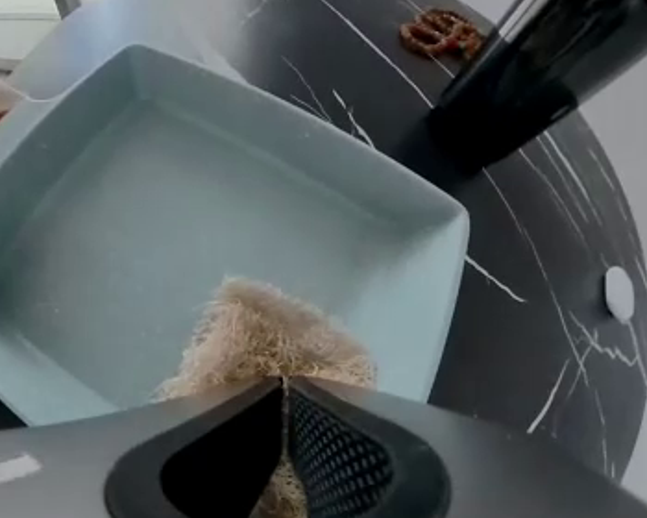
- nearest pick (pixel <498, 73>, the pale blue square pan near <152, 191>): The pale blue square pan near <152, 191>
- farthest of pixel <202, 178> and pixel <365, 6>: Pixel <365, 6>
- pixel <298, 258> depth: 14 cm
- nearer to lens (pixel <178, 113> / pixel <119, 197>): Pixel <119, 197>
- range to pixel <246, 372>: 12 cm
